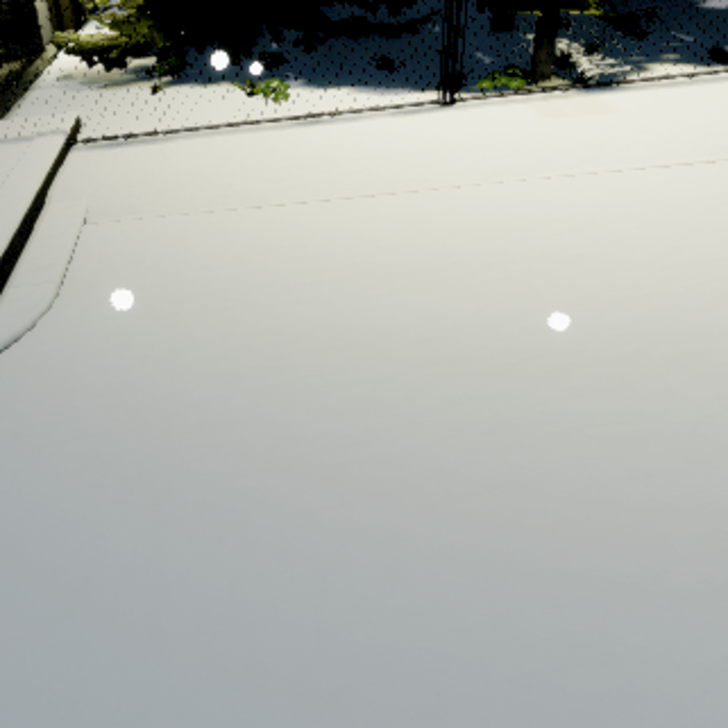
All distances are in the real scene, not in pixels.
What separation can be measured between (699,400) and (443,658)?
208 centimetres

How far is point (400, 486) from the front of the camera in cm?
336

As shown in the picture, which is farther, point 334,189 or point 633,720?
point 334,189

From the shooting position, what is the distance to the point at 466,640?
2.68m

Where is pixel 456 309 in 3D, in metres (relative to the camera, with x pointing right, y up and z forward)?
(0.54, 0.33, 4.75)

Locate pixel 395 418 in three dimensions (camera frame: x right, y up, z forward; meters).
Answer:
(0.13, -0.28, 3.78)

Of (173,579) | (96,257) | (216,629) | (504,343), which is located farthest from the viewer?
(96,257)

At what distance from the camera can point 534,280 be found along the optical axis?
506 cm

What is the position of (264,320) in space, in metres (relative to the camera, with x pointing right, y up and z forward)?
(-0.66, 0.27, 4.62)

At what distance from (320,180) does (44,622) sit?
4925 mm

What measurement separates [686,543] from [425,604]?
109 cm

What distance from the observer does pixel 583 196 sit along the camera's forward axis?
632cm

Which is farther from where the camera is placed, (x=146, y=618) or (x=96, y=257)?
(x=96, y=257)

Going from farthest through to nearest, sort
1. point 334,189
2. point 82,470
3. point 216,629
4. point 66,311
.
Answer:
point 334,189 > point 66,311 > point 82,470 > point 216,629

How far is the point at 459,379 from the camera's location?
408 centimetres

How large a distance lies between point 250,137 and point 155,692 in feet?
20.9

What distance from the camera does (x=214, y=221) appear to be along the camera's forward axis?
19.9 ft

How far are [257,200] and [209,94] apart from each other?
12.1ft

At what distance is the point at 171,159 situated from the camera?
23.3 feet

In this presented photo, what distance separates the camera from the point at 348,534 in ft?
10.2

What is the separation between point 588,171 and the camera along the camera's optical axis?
689 centimetres

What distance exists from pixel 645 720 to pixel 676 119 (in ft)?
21.3

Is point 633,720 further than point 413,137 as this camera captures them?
No
